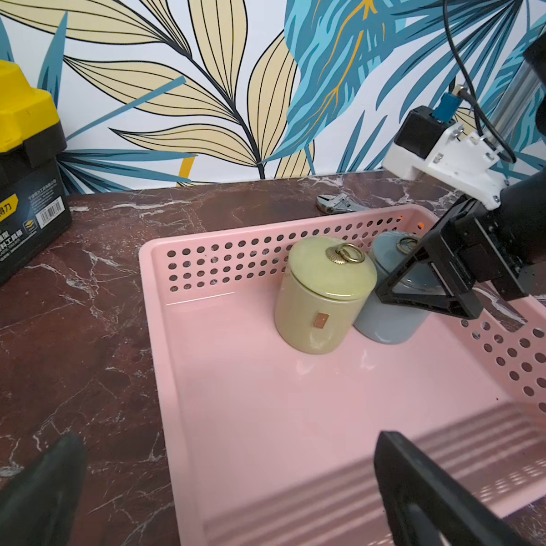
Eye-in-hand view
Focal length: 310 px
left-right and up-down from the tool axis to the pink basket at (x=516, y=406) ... right by 28 cm, down by 15 cm
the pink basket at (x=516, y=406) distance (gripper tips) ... 35 cm
